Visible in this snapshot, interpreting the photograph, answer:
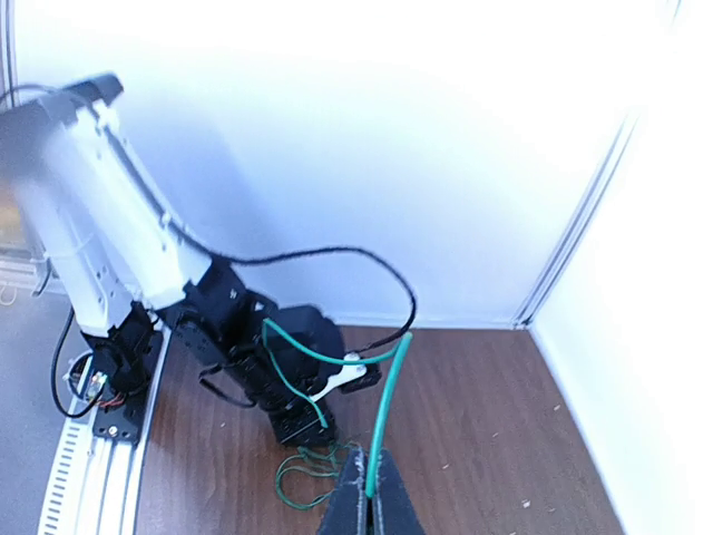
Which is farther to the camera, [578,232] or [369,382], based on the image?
[578,232]

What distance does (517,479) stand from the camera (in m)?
0.476

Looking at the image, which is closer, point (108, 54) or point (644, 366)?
point (108, 54)

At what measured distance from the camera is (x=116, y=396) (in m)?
0.429

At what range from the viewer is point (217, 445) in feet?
1.433

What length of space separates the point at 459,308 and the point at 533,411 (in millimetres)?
266

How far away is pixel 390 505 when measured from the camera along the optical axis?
0.213 ft

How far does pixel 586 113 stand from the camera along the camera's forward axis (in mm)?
523

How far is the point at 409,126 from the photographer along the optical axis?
511 millimetres

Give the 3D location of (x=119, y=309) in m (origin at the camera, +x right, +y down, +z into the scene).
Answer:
(-0.273, 0.050, 0.364)

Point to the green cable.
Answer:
(382,414)

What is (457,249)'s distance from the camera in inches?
26.21

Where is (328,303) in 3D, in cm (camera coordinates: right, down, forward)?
(-6.3, 7.2, 70.2)

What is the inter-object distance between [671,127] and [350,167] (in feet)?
1.773

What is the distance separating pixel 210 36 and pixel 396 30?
23.8 centimetres

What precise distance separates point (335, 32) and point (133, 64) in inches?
10.75

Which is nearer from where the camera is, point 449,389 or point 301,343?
point 301,343

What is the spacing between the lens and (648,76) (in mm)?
464
